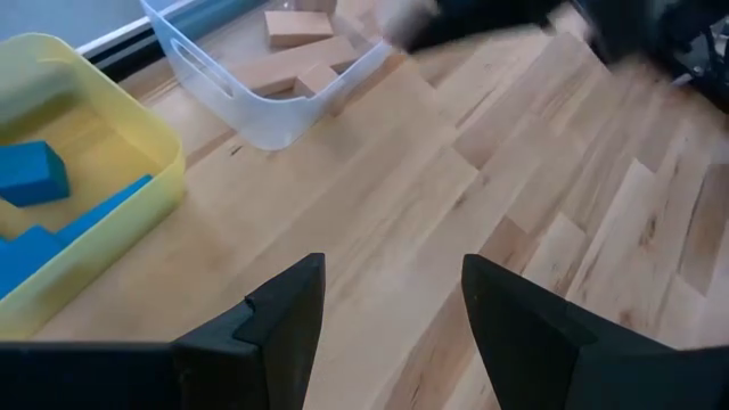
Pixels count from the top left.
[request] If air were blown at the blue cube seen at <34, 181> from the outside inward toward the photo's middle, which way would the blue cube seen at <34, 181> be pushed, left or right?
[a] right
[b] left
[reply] a
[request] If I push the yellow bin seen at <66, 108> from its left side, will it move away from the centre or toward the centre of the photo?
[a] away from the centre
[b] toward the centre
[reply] b
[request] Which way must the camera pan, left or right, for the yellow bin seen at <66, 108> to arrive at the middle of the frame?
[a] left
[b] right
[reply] a
